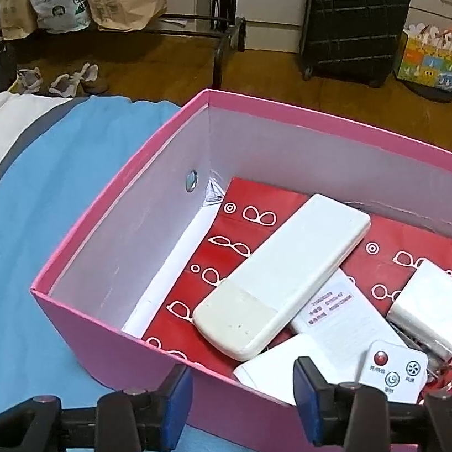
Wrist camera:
(1) In the real world, how wide is the long white remote at (284, 276)?
1: 7.4 cm
2: 3.5 cm
3: 5.1 cm
Solution: 3: 5.1 cm
(2) How far off is the small fan remote at (395, 371) from whoever took this picture?
1: 23.2 cm
2: 14.8 cm
Solution: 1: 23.2 cm
(3) How long would a straight line from the white charger at (436, 304) to the small fan remote at (395, 371) be?
1: 12.8 cm
2: 5.8 cm
Solution: 2: 5.8 cm
(4) How far from the long white remote at (284, 276) is the pink box at (124, 243)?
1: 6.9 cm
2: 10.5 cm
3: 24.4 cm
4: 16.0 cm
Solution: 2: 10.5 cm
